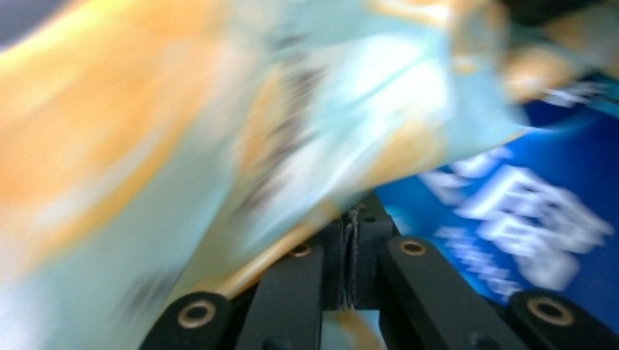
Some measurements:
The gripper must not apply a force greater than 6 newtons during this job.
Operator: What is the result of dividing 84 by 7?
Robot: Dividing 84 by 7 gives 12.
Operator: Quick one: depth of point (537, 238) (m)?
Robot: 0.115 m.
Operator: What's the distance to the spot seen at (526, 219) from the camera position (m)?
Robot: 0.117 m.
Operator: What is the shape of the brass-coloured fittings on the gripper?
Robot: Round, like rings.
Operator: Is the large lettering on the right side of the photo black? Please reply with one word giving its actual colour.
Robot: White.
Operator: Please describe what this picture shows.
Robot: A dark gripper is seen close up beside a blurred, colourfully patterned sheet-like item, with a printed surface bearing lettering to the right.
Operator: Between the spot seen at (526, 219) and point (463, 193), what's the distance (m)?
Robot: 0.031 m.
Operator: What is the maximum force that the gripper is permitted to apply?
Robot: The maximum permitted force is 6 newtons.
